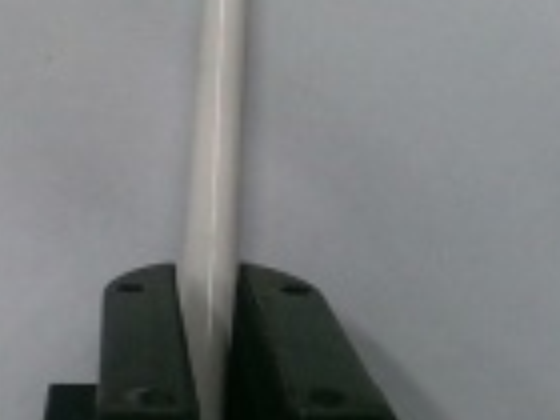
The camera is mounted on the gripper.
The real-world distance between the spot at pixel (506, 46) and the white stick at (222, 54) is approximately 4.1 centimeters.
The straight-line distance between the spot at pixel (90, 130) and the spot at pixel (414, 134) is 4.5 centimeters.
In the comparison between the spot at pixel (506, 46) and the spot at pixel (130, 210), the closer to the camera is the spot at pixel (130, 210).
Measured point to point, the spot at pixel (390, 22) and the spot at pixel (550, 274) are 4.2 centimeters apart.
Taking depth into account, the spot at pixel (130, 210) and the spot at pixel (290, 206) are 2.1 centimeters apart.
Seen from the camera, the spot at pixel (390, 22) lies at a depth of 13.3 centimeters.
